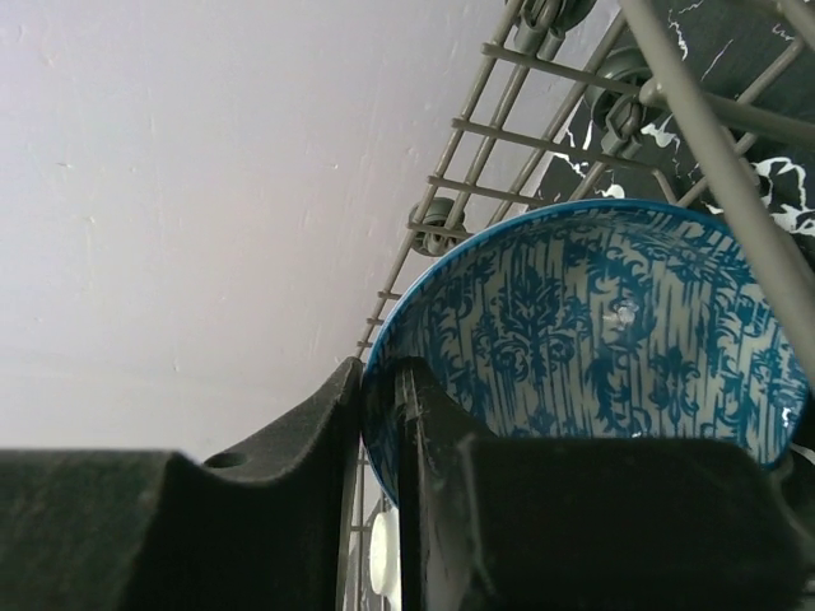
Query: Exercise: find the lateral displacement from the fingertips to the blue bowl at (587, 318). Measure in cm.
Result: 7.3 centimetres right
Query: Give me the depth of the blue bowl at (587, 318). Measure in cm.
Result: 17.9 centimetres
